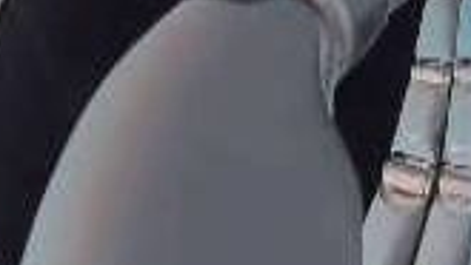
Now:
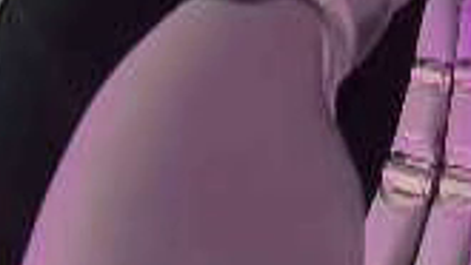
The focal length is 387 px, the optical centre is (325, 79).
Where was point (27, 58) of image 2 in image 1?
[28, 55]
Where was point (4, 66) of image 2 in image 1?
[5, 65]
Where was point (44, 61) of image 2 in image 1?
[45, 58]
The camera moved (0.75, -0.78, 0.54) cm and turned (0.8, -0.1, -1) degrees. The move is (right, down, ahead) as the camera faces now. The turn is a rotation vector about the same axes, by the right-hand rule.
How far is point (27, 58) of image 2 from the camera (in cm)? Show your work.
In image 1: (28, 55)
Lens distortion: too large to triangulate
Depth ≈ 96.3 cm
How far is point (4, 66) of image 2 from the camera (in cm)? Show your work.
In image 1: (5, 65)
Lens distortion: too large to triangulate
Depth ≈ 98.3 cm
